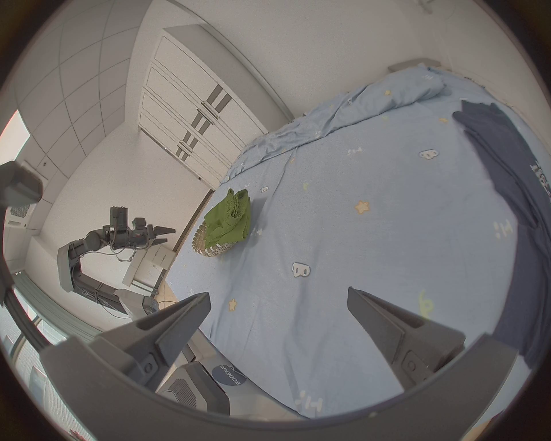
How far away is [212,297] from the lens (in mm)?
460

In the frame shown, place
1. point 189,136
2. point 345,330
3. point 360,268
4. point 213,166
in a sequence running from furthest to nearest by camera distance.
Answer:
point 213,166
point 189,136
point 360,268
point 345,330

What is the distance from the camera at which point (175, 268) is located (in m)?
0.91

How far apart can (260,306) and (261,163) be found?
84.4cm

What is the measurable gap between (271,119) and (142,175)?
8.978 feet

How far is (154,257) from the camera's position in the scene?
2.54 metres

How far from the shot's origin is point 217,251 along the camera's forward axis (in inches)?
19.99

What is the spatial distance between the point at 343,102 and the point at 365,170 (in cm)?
49.9

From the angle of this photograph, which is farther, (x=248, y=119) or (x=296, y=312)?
(x=248, y=119)

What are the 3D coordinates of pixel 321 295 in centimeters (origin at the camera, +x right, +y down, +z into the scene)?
(8.9, 14.1, 25.9)

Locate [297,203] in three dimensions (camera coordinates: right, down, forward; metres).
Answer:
(0.069, -0.057, 0.464)

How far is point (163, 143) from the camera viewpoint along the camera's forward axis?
1822 millimetres

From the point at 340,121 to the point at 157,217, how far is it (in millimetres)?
3328

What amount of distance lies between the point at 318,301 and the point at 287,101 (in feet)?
6.14

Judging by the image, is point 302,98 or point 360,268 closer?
point 360,268

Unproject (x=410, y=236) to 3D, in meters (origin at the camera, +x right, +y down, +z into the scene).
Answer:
(0.242, 0.027, 0.208)

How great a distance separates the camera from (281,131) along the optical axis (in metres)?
0.90

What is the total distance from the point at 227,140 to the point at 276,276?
165.9cm

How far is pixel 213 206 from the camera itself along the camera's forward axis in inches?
43.61

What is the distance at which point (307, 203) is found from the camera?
1.423 feet

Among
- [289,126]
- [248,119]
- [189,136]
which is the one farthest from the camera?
[189,136]

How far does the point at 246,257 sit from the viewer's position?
46.7cm

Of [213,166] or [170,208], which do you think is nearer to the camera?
[213,166]
